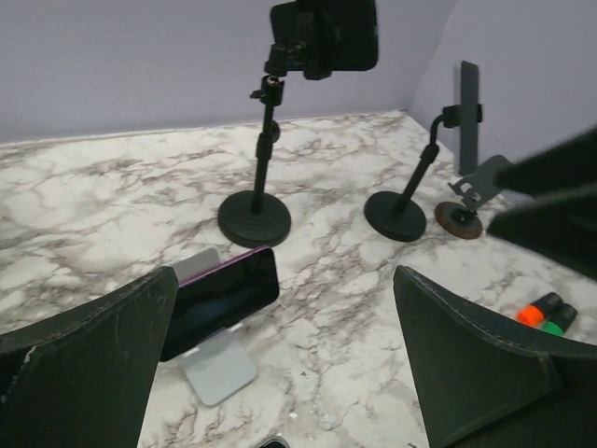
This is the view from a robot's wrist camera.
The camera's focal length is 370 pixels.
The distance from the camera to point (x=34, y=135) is 581 mm.
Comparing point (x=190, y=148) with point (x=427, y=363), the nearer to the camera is point (x=427, y=363).
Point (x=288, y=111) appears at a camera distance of 796 mm.
